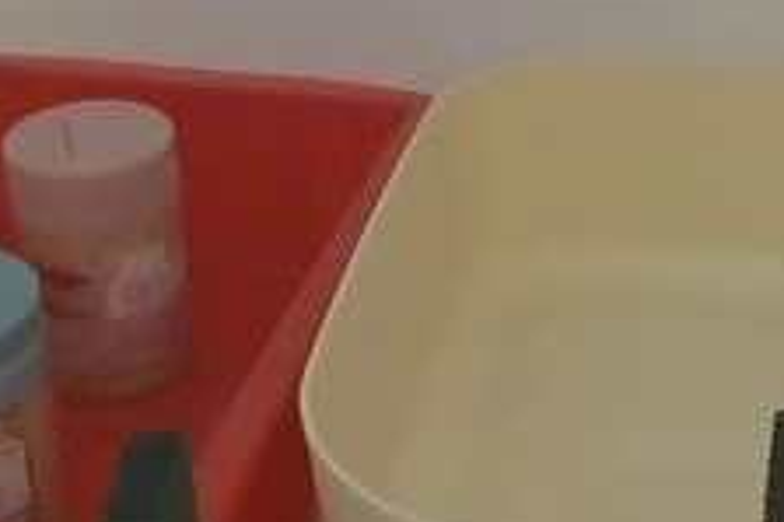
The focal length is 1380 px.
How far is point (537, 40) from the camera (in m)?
0.517
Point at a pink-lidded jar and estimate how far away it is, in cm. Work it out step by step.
Pixel: (92, 183)
Edges: (82, 101), (121, 397)
Size in the image = sqrt((121 - 82)^2 + (397 - 101)^2) = 299 px
Actual size: about 8.8 cm
Distance = focal length * actual size / size in the image = 1380 * 8.8 / 299 = 40.6 cm
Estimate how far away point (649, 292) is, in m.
0.474
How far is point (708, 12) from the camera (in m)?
0.499
